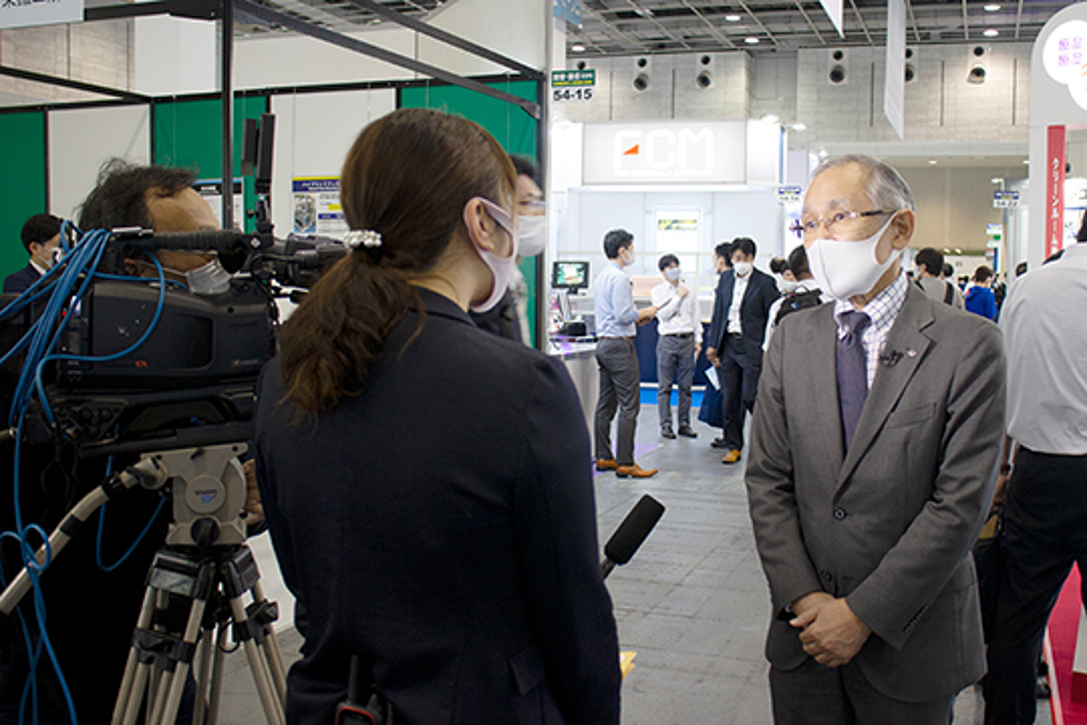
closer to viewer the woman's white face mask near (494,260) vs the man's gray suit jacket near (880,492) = The woman's white face mask
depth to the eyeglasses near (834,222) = 2.35 m
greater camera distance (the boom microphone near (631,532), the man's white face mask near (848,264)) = The man's white face mask
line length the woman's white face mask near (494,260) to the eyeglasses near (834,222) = 0.84 m
